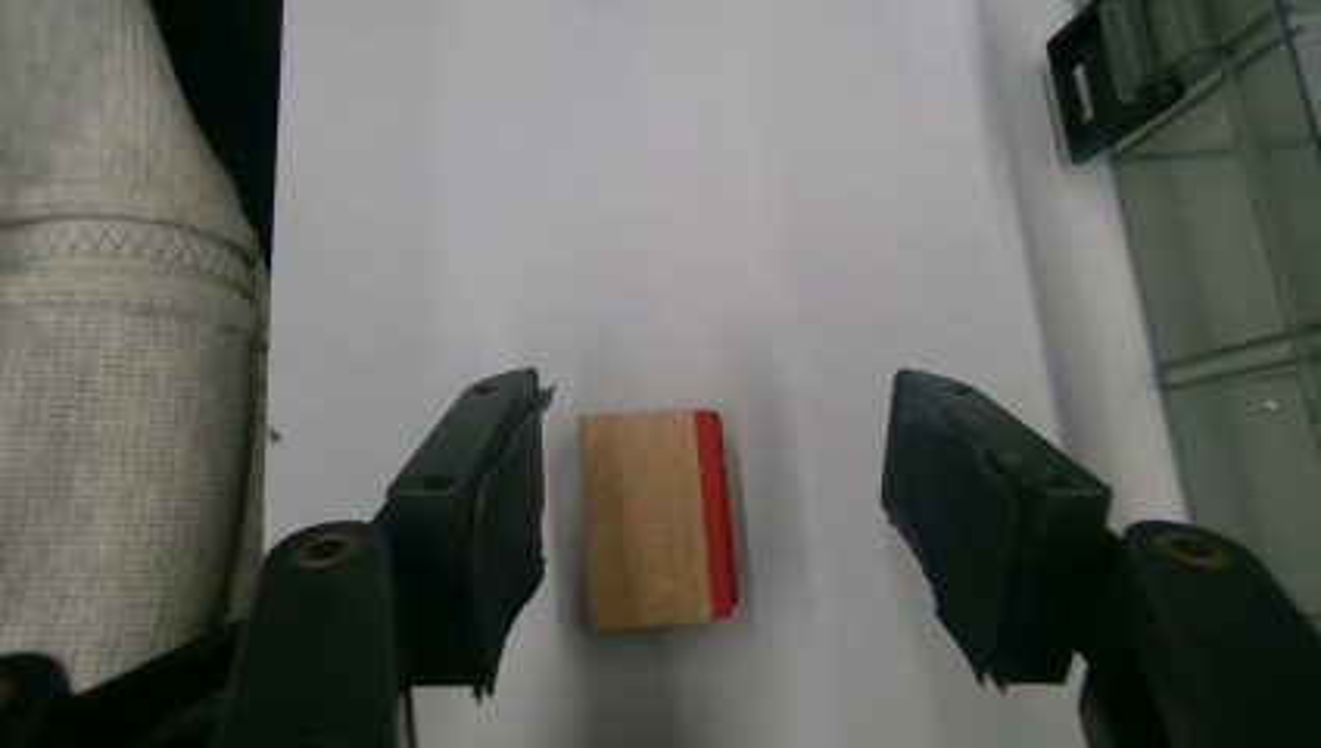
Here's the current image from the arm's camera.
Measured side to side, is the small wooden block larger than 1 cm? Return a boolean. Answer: True
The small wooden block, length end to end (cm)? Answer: 3.5 cm
